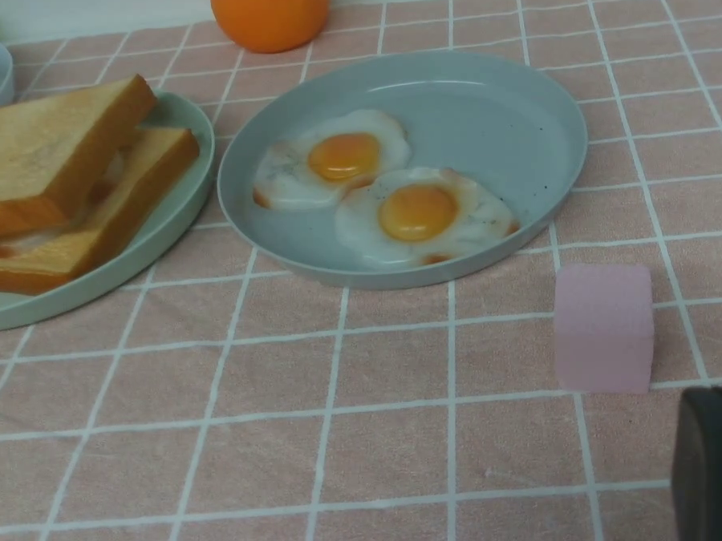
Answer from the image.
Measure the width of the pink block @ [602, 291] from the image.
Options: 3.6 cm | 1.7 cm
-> 3.6 cm
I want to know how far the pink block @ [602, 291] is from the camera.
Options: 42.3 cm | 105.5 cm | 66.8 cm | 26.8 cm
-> 26.8 cm
